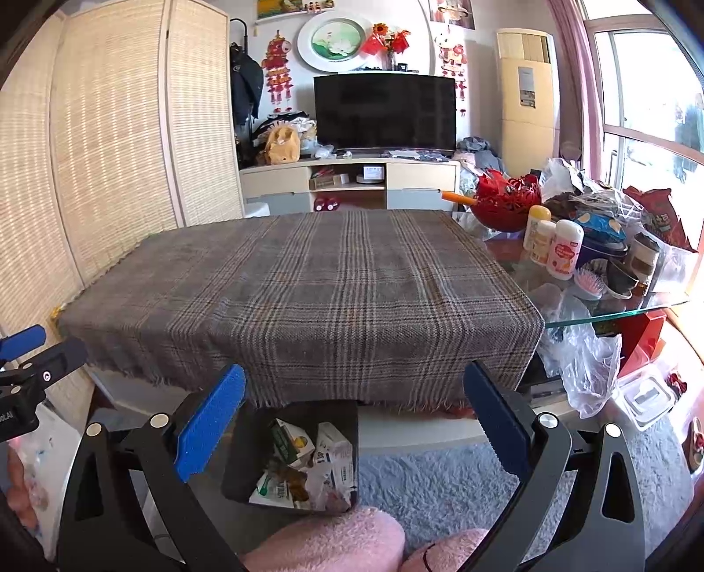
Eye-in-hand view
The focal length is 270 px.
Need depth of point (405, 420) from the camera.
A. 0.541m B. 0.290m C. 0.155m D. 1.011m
A. 0.541m

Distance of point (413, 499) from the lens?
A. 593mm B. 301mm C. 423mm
C. 423mm

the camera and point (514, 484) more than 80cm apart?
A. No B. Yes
A. No

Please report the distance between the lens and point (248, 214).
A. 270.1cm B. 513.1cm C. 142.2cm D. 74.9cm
C. 142.2cm

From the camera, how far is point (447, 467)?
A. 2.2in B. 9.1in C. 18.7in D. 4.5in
C. 18.7in

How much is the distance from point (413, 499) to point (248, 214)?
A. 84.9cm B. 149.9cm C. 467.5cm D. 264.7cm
B. 149.9cm

